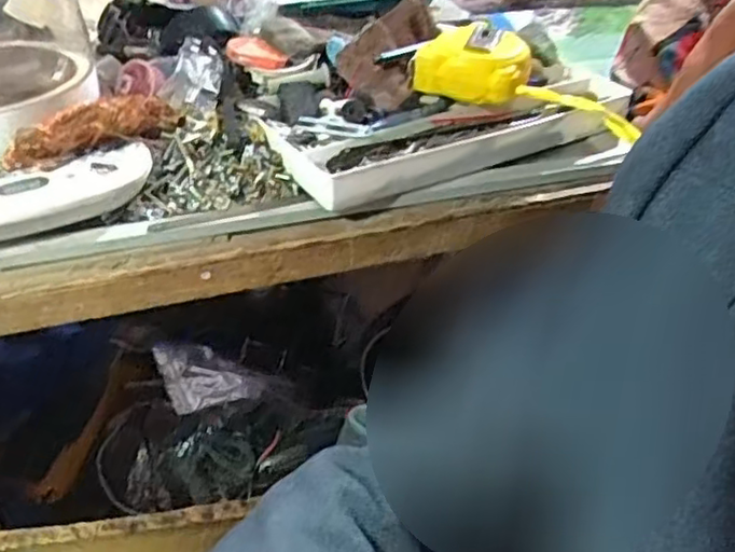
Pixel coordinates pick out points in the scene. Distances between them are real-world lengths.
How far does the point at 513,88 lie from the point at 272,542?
35.7cm

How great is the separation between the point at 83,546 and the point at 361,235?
10.13 inches

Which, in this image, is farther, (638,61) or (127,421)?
(638,61)

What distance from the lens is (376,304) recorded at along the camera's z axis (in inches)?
33.08

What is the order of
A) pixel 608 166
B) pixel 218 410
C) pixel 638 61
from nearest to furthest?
1. pixel 608 166
2. pixel 218 410
3. pixel 638 61

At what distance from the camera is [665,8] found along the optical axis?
3.353 ft

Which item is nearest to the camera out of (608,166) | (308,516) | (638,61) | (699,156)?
(699,156)

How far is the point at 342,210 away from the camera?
0.488 metres

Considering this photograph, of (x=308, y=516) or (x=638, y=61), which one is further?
(x=638, y=61)

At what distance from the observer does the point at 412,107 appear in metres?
0.545

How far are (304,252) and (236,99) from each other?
0.154 meters

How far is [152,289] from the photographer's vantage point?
46.8cm

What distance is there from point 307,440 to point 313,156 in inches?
14.50

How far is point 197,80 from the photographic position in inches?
21.27

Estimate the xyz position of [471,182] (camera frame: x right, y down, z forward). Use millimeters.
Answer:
(73, -66, 513)

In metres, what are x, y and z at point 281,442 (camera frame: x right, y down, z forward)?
(-0.089, 0.173, 0.754)

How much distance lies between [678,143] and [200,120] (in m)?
0.363

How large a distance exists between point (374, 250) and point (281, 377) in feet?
1.063

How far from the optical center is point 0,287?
17.68 inches

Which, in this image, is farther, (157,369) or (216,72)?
(157,369)

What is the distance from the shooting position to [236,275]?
0.480m

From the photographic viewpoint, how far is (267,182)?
0.505 m

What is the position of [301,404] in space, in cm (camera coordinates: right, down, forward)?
(-6.9, 13.5, 76.0)
